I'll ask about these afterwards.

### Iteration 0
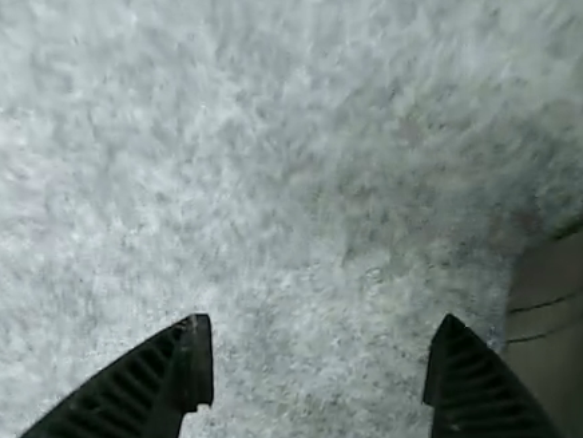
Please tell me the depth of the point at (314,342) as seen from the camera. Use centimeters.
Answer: About 16.3 cm.
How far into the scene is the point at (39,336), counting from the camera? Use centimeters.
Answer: About 15.9 cm.
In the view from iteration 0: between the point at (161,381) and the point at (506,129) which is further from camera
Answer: The point at (506,129).

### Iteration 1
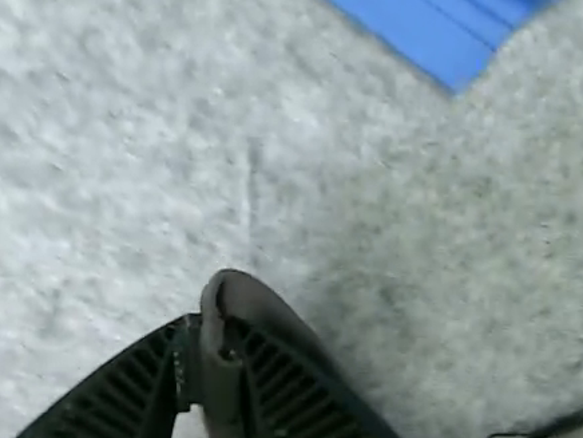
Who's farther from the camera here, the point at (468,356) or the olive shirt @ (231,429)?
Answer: The point at (468,356).
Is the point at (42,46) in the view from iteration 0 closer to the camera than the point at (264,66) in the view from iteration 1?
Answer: Yes.

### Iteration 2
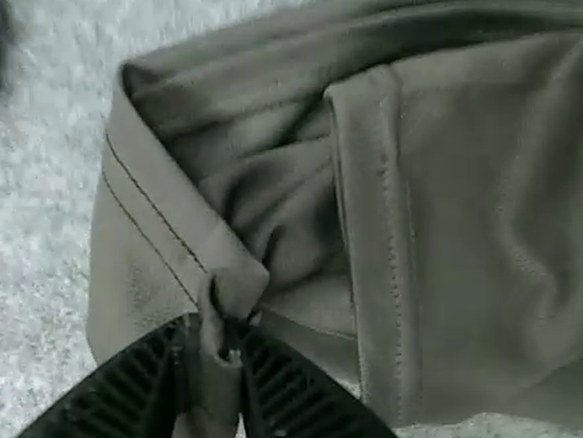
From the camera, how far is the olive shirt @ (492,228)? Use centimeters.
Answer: About 18.0 cm.
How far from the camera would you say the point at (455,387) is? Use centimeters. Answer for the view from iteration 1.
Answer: About 19.3 cm.
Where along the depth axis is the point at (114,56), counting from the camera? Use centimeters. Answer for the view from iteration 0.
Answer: About 12.9 cm.
